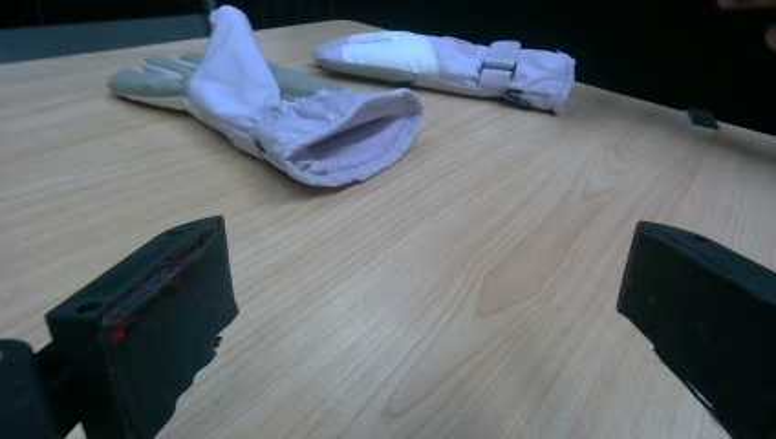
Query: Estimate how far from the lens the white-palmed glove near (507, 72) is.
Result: 35.4 centimeters
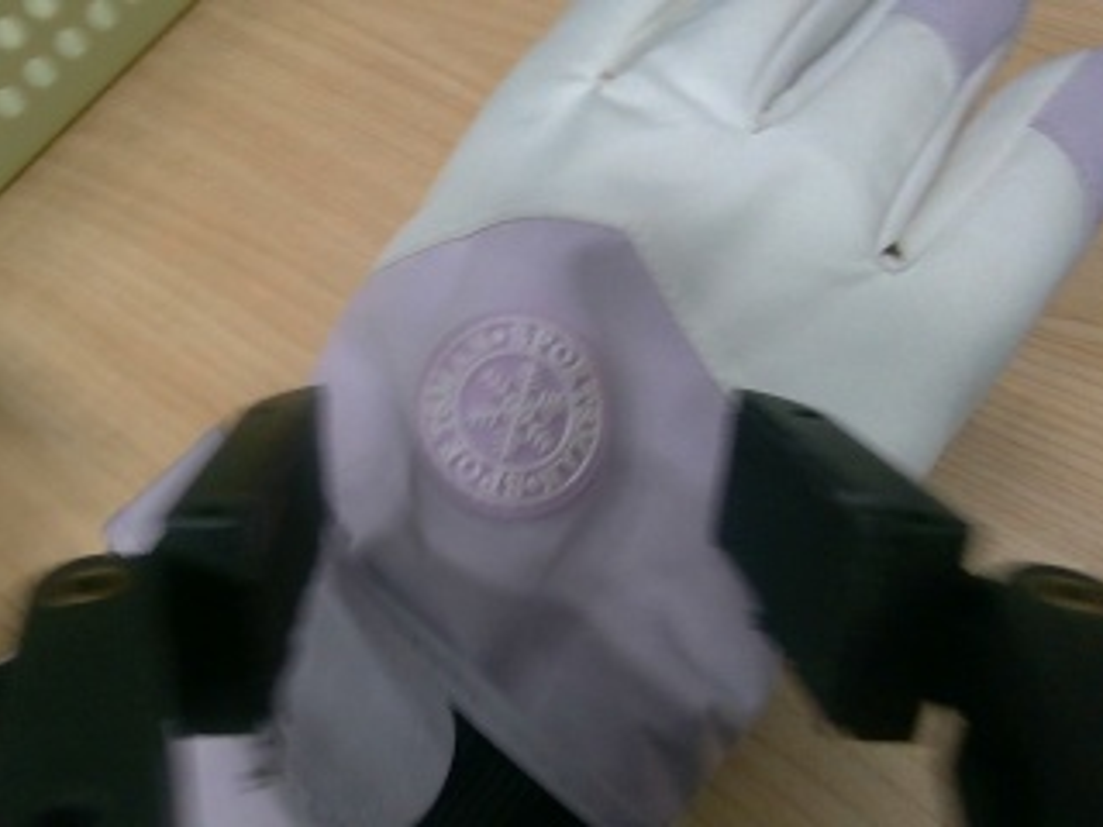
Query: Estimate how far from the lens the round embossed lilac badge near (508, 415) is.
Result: 10.9 centimeters
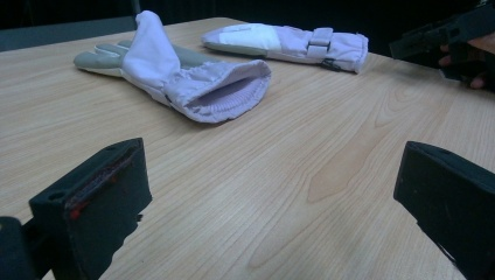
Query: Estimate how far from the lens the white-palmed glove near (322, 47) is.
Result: 35.5 centimeters
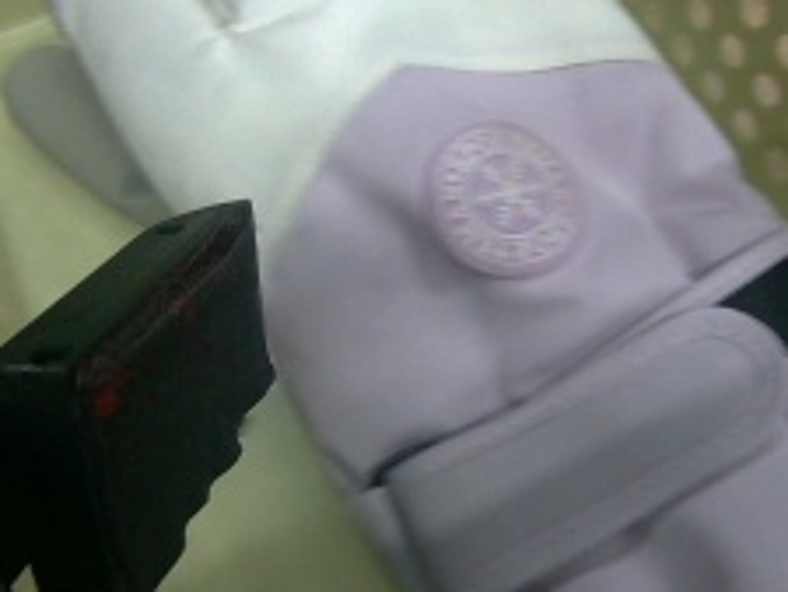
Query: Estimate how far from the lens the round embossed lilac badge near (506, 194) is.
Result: 13.9 centimeters
